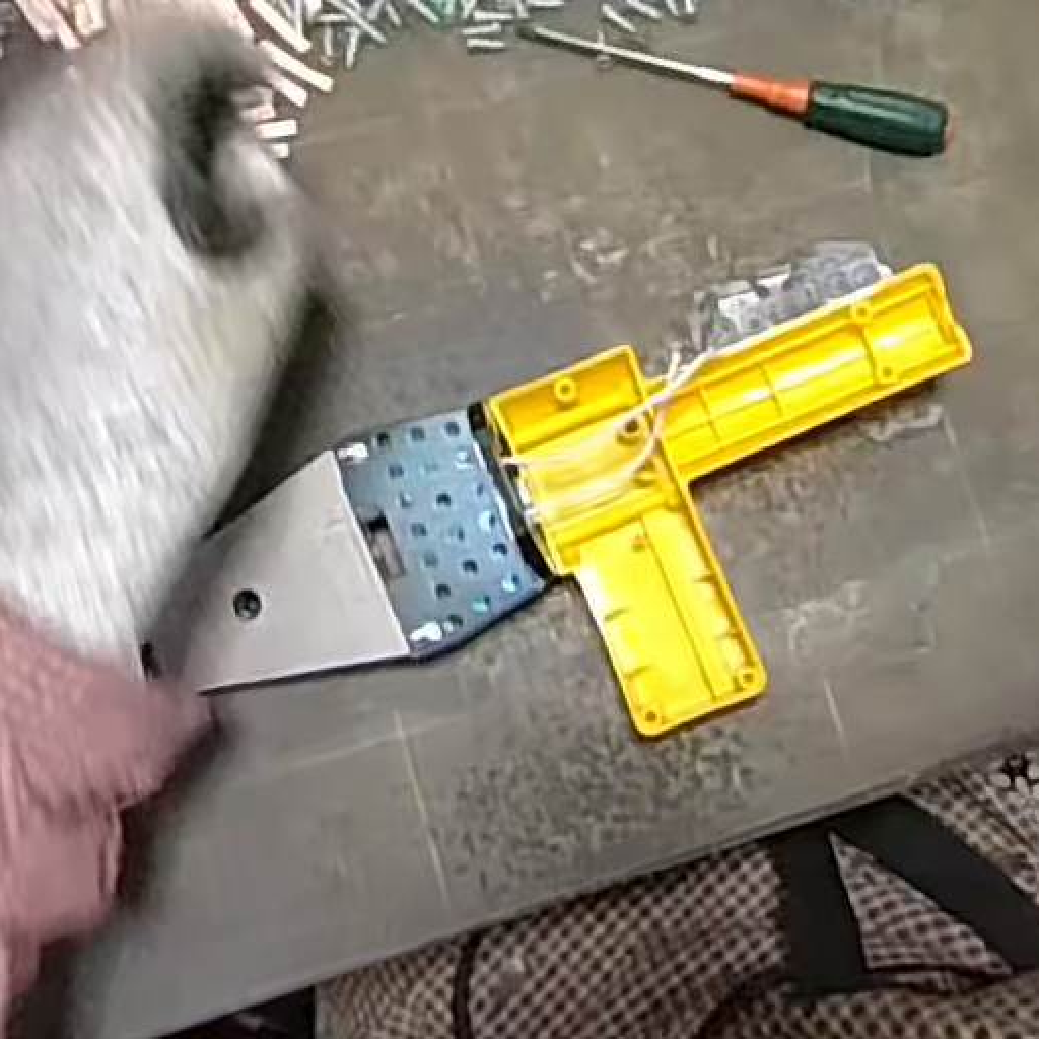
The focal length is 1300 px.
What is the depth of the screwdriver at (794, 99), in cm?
44.3
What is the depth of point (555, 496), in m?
0.384
